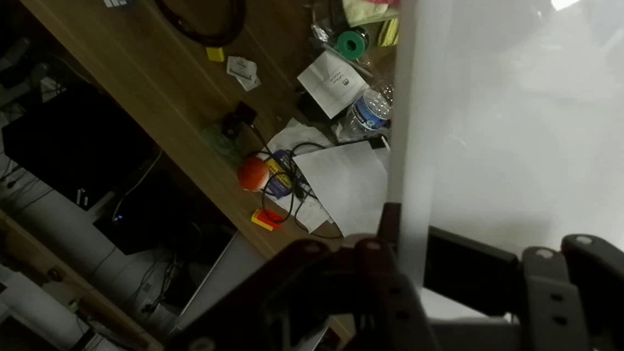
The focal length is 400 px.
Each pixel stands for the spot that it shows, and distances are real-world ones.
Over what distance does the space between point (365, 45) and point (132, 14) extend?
0.515m

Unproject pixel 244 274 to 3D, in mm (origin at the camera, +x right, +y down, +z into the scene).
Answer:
(-225, 329, 1355)

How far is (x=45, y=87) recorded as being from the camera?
96.11 inches

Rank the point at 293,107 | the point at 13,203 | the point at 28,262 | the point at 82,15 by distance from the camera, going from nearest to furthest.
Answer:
the point at 293,107 < the point at 82,15 < the point at 28,262 < the point at 13,203

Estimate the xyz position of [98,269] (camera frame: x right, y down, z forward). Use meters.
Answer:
(-1.336, 0.590, 2.572)

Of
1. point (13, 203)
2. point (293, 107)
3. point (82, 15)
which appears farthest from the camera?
point (13, 203)

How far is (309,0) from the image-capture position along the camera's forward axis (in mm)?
673

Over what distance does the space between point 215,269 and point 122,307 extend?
1624mm

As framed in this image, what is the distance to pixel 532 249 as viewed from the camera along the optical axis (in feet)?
0.405

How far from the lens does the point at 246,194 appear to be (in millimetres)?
1091

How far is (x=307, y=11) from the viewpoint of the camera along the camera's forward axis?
0.686 metres

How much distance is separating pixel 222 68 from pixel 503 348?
834 millimetres

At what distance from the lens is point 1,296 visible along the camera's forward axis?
2.301m

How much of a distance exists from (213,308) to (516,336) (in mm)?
67

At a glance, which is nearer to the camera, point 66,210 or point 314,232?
point 314,232

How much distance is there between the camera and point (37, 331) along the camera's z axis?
2.382 metres

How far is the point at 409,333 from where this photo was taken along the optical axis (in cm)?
8.1

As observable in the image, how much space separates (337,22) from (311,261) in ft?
2.021

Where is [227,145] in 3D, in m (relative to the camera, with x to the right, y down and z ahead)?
(-0.193, -0.068, 0.928)

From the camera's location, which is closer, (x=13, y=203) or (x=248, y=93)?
(x=248, y=93)

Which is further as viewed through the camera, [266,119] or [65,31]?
[65,31]

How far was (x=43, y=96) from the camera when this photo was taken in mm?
2488

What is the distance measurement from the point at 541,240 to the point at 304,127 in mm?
688
